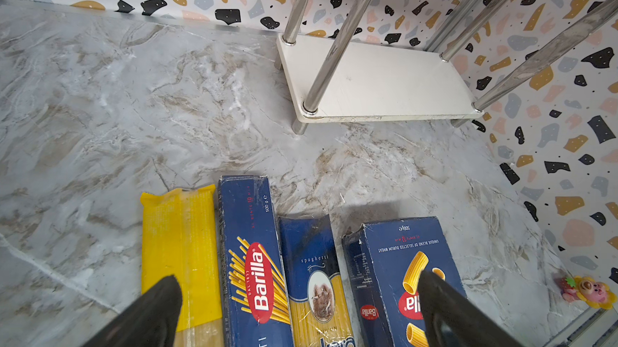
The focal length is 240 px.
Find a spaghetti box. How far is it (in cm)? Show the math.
Location: (258, 334)
Opposite edges: (221, 267), (282, 263)
Span in pixels = sqrt((282 - 221)**2 + (267 - 263)**2) = 61 px
Physical span ~ 7.3 cm
Distance from the camera = focal length * physical span / span in pixels = 240 * 7.3 / 61 = 28.7 cm
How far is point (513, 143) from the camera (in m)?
0.637
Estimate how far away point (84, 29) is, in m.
0.413
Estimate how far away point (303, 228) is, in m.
0.348
